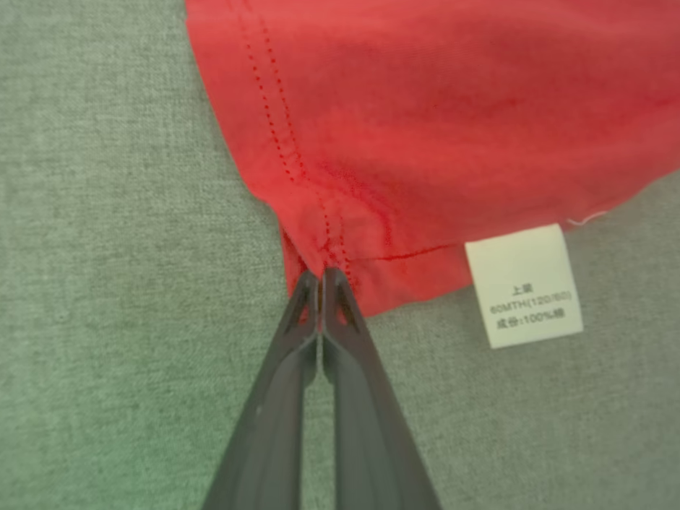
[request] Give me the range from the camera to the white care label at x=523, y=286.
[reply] Estimated at 0.108 m.
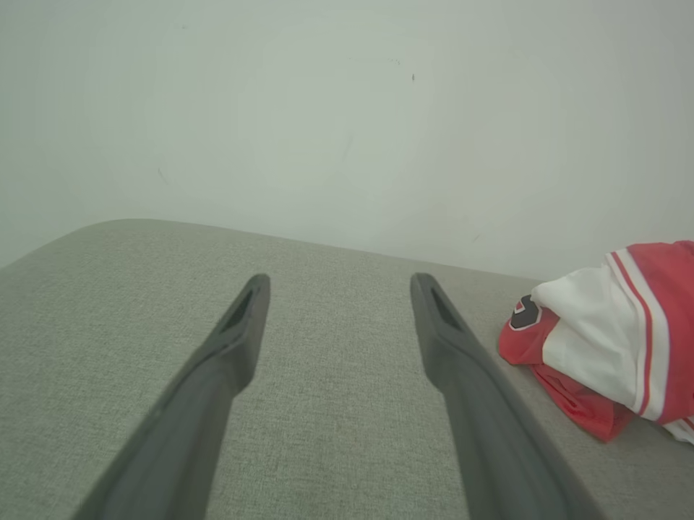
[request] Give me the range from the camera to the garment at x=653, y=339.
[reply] Estimated at 0.239 m.
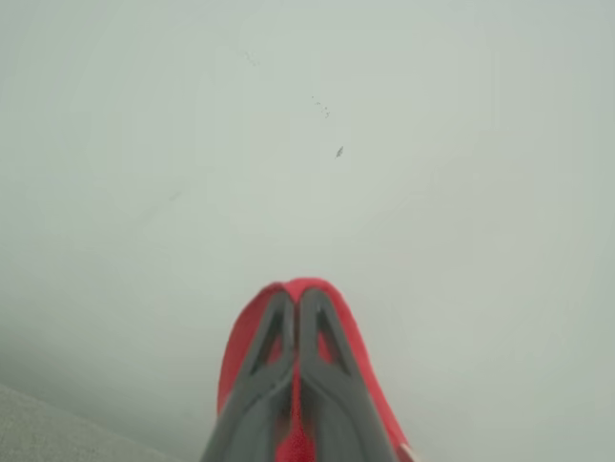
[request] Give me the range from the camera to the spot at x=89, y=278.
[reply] Estimated at 0.384 m.
